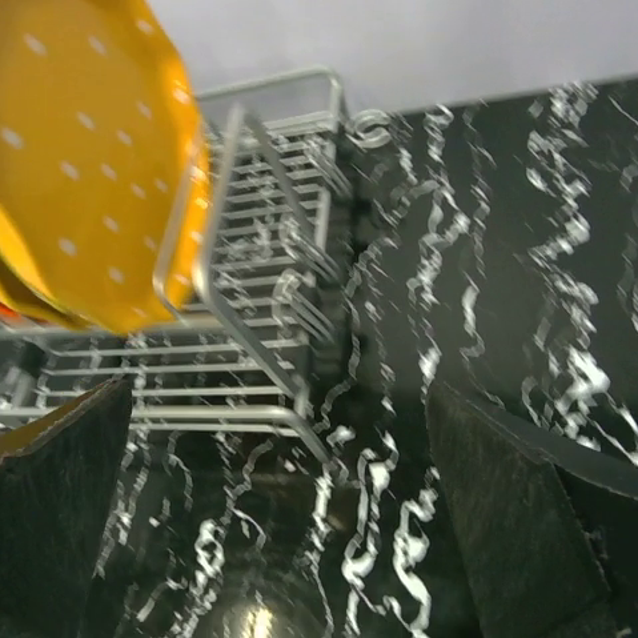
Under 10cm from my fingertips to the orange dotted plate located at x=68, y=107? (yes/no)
no

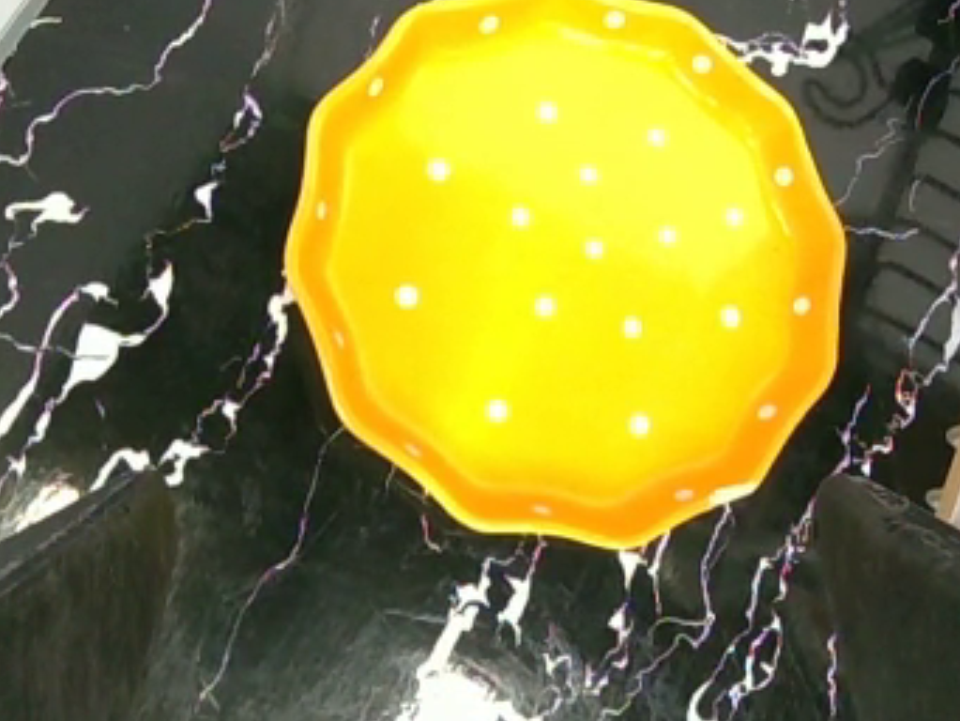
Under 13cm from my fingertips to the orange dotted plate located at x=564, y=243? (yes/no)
no

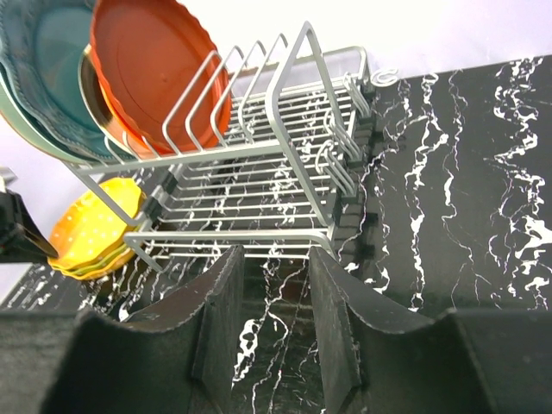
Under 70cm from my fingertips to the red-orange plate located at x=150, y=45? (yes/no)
yes

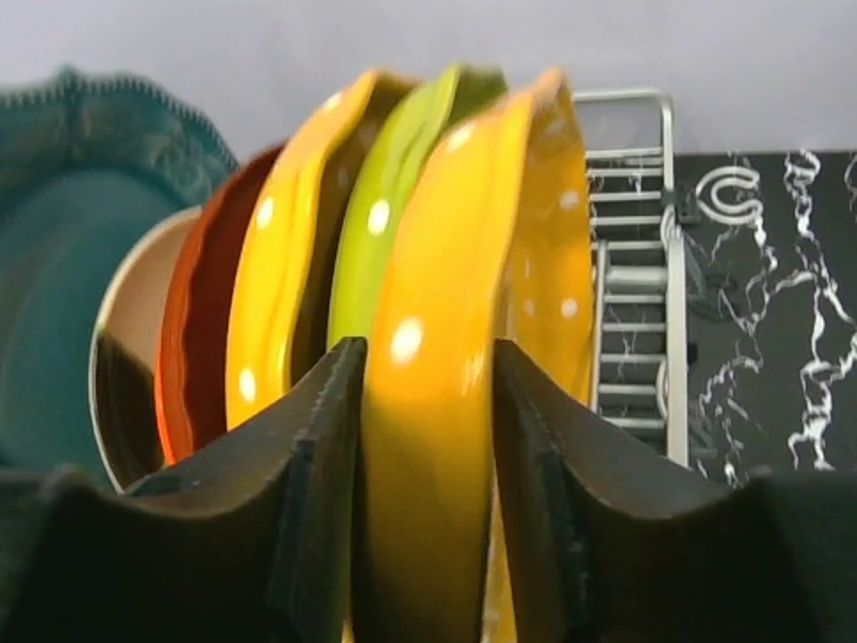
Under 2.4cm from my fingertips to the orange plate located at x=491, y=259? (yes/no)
no

